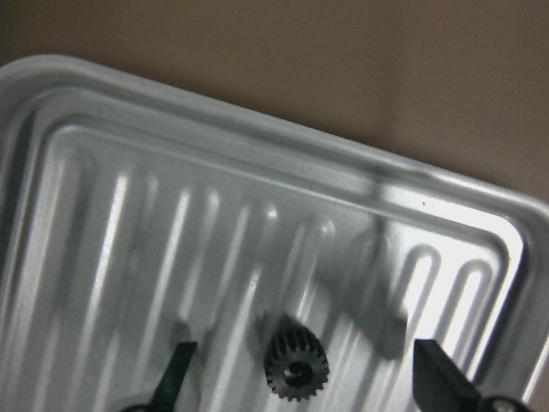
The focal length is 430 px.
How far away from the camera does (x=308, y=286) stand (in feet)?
0.481

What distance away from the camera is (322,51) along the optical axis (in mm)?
135

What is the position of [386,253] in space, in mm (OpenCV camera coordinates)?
(38, 16, 147)

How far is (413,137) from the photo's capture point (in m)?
0.142

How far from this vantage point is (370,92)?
13.8cm

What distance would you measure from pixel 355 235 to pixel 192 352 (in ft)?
0.221

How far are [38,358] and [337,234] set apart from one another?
0.358ft

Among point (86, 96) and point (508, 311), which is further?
point (508, 311)

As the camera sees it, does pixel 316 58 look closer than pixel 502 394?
Yes

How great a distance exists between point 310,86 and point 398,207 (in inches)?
1.97

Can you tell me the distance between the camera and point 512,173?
147mm

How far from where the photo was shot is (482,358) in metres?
0.157

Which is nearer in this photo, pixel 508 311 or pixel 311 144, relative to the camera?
pixel 311 144

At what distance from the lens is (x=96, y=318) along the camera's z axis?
0.143 meters

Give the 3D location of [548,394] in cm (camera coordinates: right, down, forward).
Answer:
(10.5, 7.2, 16.3)

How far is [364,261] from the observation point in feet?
0.481

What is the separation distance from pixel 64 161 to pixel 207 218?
0.156 ft

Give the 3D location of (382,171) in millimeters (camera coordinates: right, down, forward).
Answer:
(35, -11, 138)

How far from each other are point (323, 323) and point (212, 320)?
1.51 inches

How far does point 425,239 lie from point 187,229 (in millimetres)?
81

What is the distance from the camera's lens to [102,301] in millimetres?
142
